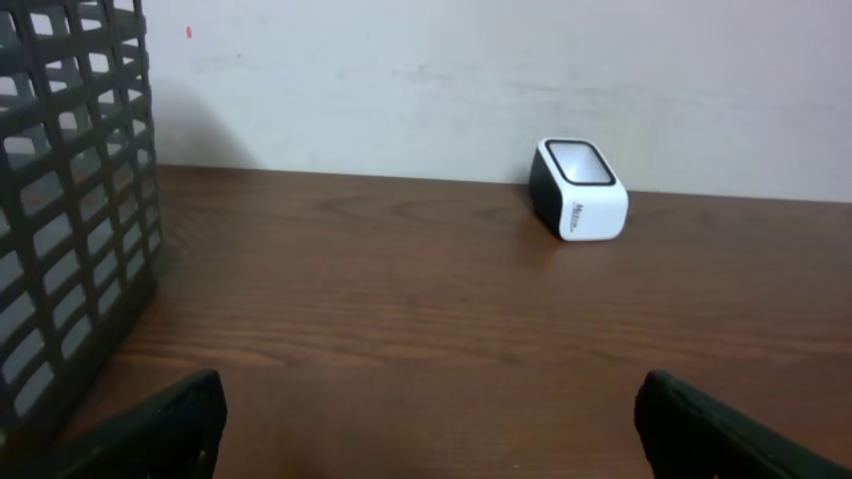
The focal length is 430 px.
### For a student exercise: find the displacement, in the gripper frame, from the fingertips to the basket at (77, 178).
left: 18.6 centimetres / up: 0.2 centimetres / forward: 14.8 centimetres

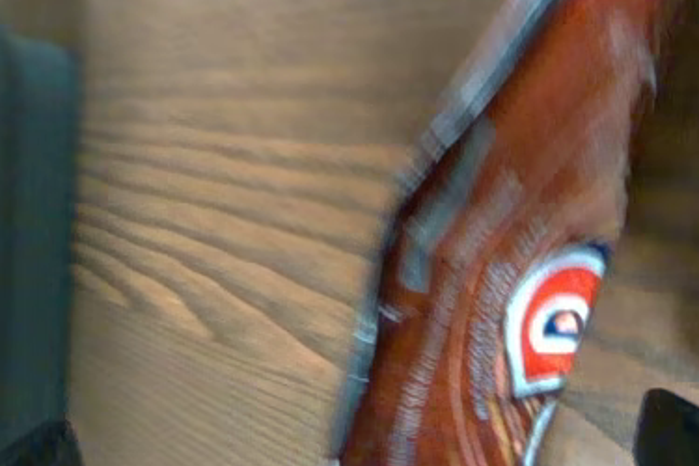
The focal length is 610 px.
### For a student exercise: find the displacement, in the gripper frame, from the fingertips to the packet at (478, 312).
right: 2.6 centimetres / up: 1.1 centimetres / forward: 2.7 centimetres

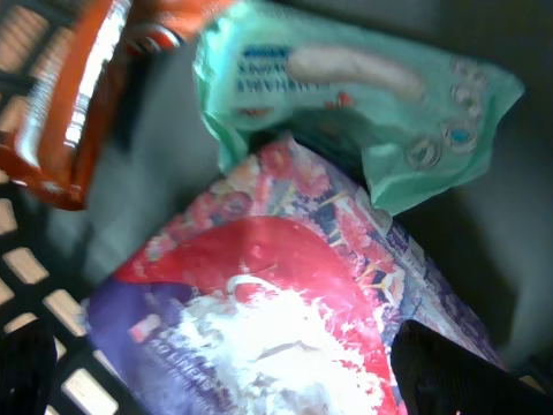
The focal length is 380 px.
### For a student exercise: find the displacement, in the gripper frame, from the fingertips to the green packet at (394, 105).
right: 6.1 centimetres / up: 4.7 centimetres / forward: 6.2 centimetres

